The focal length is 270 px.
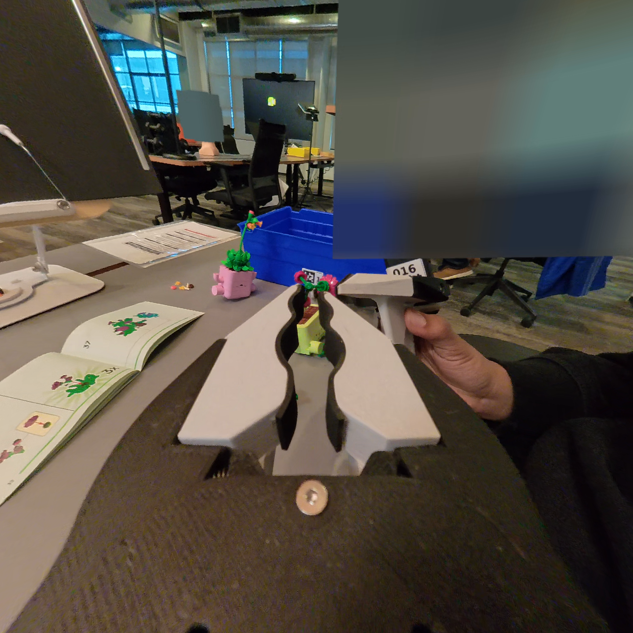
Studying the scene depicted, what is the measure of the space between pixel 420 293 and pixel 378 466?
0.514 feet

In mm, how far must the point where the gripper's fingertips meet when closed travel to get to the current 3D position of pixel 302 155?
4488

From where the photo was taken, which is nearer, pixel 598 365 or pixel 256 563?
pixel 256 563

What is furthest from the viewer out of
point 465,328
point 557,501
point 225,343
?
point 465,328

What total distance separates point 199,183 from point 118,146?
8.475 feet

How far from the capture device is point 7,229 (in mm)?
2355

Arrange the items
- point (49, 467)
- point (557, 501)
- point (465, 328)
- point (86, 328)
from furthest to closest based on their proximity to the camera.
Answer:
1. point (465, 328)
2. point (86, 328)
3. point (49, 467)
4. point (557, 501)

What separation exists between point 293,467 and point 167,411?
19.1 cm

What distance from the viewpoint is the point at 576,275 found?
1.446 metres

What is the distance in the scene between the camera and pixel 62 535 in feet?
0.582

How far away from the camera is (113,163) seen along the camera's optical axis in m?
0.385

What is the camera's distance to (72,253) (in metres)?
0.548

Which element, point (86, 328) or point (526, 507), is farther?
point (86, 328)

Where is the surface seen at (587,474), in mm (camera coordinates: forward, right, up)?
(177, 180, -105)

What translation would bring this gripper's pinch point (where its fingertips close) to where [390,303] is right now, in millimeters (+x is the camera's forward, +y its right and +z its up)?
(31, 51, -5)

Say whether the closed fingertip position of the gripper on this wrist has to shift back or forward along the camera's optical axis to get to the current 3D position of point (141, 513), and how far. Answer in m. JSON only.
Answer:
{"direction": "back", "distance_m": 0.102}

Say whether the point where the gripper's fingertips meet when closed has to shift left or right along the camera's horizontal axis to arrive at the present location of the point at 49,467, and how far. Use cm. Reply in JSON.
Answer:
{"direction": "left", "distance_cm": 21.2}

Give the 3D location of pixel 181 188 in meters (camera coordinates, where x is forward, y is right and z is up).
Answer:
(2.516, -1.276, 1.211)

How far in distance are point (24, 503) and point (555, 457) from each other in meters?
0.398

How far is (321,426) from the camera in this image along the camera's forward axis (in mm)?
264

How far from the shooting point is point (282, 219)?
0.608 meters

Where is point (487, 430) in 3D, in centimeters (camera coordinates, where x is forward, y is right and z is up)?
(6.7, 4.3, -2.9)

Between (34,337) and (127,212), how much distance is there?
141.75 inches

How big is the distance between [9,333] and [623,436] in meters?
0.638

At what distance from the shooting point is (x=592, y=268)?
1386 millimetres

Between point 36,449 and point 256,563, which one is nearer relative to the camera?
point 256,563

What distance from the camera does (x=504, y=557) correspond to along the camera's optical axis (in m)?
0.043
